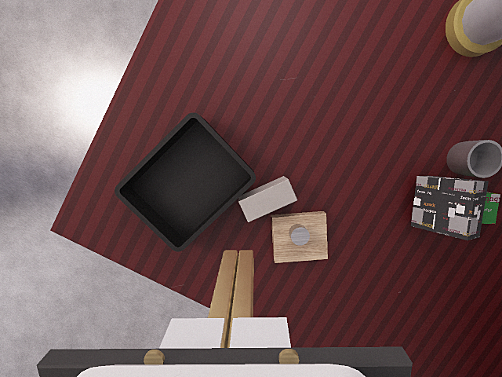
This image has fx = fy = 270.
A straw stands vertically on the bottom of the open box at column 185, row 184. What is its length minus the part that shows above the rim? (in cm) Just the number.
4.4
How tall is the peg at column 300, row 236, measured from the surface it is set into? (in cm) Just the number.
2.1
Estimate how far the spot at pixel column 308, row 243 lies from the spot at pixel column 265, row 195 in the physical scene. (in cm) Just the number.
11.6
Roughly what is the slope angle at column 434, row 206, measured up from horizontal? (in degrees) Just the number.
61
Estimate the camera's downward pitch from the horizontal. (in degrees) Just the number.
82
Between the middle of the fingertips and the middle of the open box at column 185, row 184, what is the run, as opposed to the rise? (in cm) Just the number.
8.1
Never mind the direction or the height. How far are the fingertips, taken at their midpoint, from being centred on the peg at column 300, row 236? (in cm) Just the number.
11.7
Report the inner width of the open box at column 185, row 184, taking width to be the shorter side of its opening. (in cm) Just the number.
11.9
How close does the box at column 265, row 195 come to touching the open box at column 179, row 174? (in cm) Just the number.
0.4
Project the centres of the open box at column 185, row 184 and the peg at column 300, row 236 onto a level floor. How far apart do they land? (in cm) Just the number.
18.8
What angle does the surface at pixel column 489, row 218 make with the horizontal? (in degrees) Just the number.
0
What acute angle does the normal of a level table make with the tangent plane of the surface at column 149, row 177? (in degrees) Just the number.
90
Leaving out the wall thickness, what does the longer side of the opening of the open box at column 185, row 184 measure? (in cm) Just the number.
15.1
